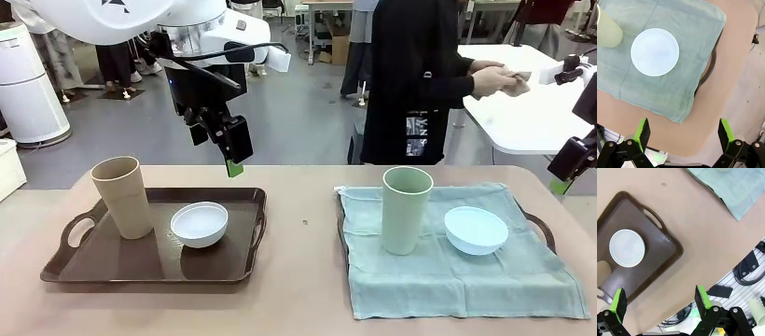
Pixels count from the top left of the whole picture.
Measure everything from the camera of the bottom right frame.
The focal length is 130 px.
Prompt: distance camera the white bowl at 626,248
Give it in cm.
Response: Roughly 35.3 cm from the viewpoint.

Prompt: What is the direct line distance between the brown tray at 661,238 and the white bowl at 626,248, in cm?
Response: It comes to 11.2 cm.

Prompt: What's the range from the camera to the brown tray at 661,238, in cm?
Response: Roughly 39.2 cm.

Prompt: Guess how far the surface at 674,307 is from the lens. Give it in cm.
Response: Around 45.9 cm.

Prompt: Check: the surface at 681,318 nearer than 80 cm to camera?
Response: Yes

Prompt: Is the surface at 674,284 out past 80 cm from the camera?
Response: No

